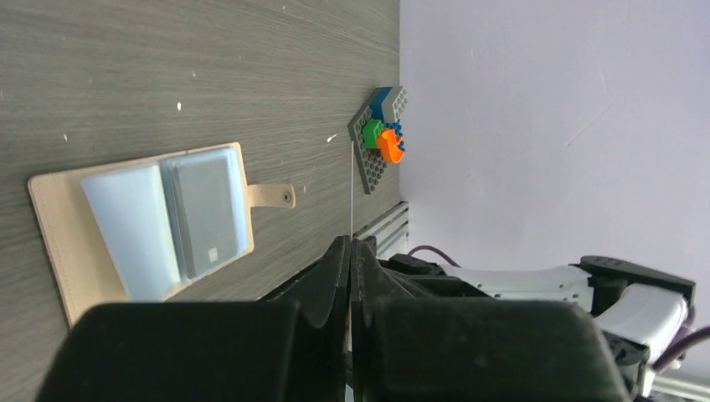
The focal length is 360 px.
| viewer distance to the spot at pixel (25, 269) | 190 millimetres |
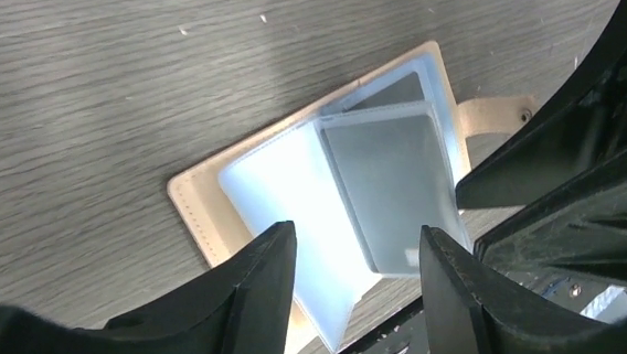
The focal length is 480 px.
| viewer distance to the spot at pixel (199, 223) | 201 millimetres |
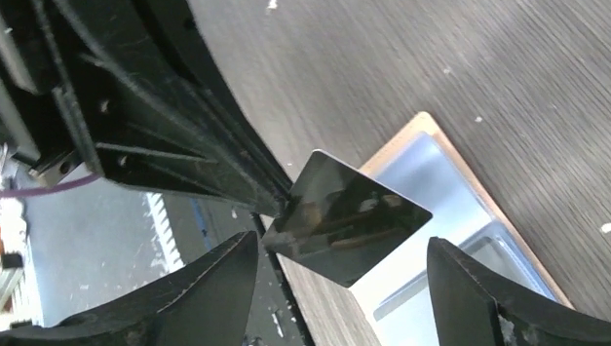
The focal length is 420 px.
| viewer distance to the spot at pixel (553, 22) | 195 millimetres |
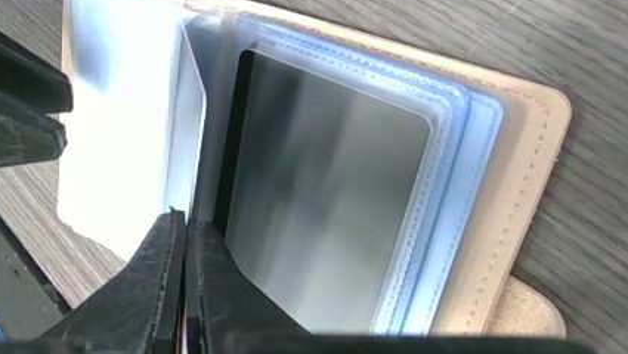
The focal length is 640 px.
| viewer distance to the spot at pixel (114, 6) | 187 millimetres |
